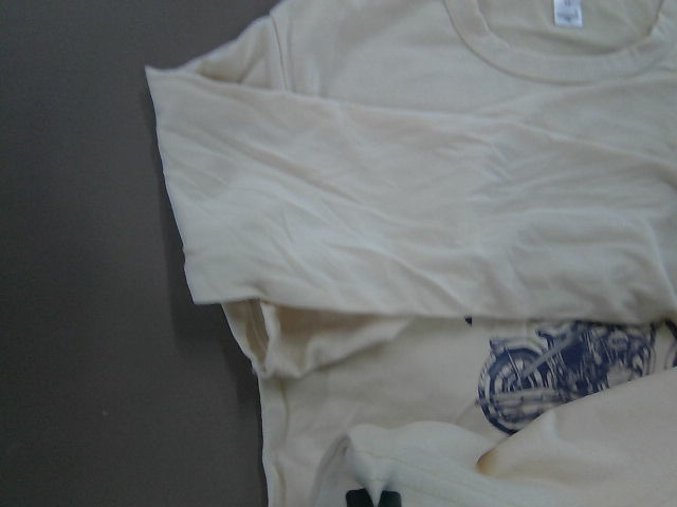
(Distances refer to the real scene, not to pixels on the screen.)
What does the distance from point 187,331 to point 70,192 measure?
113mm

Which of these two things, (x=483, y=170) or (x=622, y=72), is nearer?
(x=483, y=170)

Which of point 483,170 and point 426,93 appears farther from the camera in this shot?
point 426,93

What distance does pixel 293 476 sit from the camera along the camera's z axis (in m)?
0.277

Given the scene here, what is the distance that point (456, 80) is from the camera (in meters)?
0.345

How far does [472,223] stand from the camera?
307 mm

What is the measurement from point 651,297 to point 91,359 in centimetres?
34.7

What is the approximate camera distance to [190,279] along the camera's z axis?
26.3cm

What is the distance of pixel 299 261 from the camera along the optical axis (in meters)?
0.268

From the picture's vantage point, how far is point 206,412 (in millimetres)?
290

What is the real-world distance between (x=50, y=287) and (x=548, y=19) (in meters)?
0.384

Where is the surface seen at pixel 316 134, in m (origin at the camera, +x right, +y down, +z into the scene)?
(-0.014, -0.076, 0.306)

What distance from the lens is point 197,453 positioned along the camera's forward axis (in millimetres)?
285

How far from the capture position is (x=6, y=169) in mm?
303

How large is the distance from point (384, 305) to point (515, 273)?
0.292ft

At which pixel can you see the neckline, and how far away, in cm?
(549, 62), 35.4 cm

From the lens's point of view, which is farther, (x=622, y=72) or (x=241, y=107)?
(x=622, y=72)

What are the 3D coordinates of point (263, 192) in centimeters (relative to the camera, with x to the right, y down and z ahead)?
(-4.3, -3.7, 28.3)
